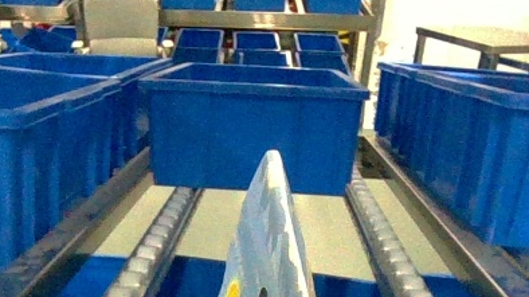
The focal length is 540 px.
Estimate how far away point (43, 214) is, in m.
0.585
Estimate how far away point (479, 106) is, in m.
0.639
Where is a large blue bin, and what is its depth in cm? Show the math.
Pixel: (218, 114)
Edge pixels: (152, 122), (356, 134)
Size in the image = √((356 - 152)² + (134 - 122)²) = 204 px
True size ≈ 31.3 cm
Distance = focal length × true size / size in the image = 540 × 31.3 / 204 = 82.9 cm
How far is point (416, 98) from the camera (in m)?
0.915
